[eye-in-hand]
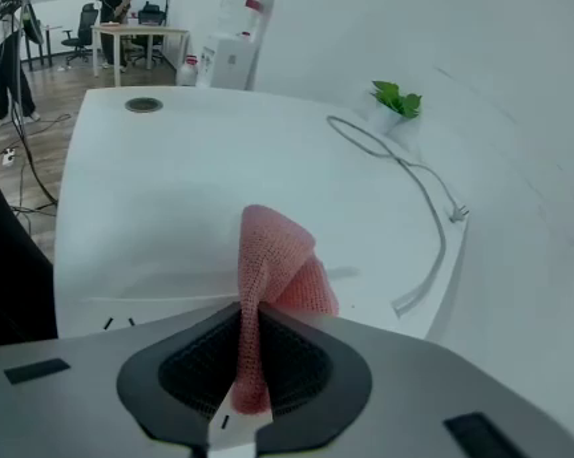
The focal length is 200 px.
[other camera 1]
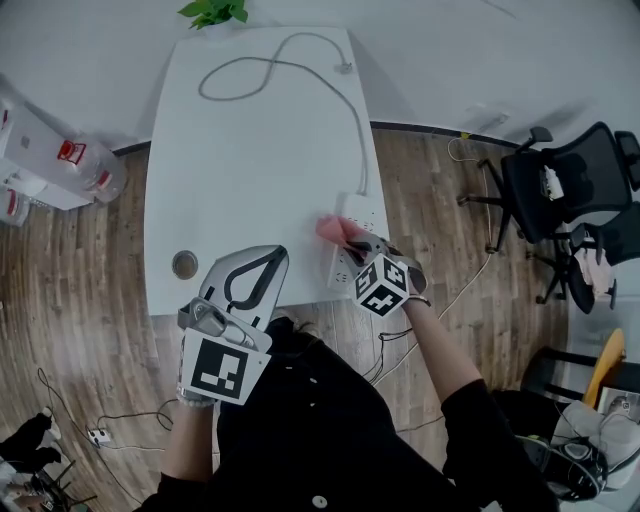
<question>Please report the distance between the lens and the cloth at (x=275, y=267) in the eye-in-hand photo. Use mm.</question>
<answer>122</answer>
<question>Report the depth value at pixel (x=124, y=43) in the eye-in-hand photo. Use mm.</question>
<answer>2078</answer>
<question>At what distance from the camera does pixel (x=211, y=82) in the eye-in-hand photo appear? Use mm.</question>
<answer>1076</answer>
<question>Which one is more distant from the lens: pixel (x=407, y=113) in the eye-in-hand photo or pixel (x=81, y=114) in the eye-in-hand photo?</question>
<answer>pixel (x=407, y=113) in the eye-in-hand photo</answer>
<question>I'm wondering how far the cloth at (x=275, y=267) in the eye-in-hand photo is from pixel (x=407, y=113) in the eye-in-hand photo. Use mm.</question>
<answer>760</answer>
